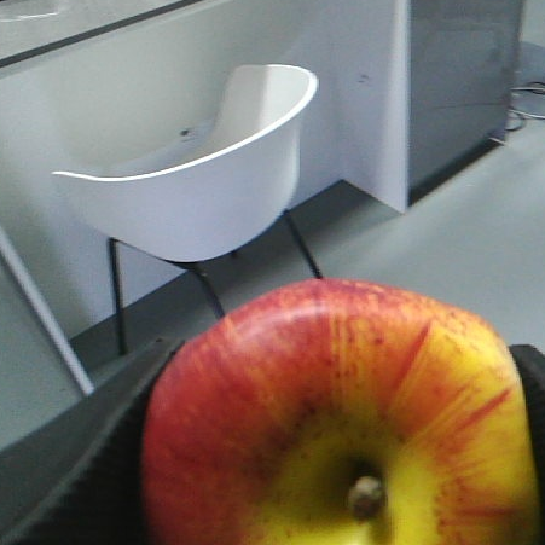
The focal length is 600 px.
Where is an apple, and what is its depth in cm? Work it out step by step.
Pixel: (336, 388)
Edges: (148, 412), (525, 412)
Size in the image = 525 − 148 = 377 px
True size ≈ 6.0 cm
Depth = focal length × true size / size in the image = 600 × 6.0 / 377 = 9.5 cm
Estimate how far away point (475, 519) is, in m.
0.089
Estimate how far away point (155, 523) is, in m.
0.092
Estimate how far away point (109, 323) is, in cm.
180.0
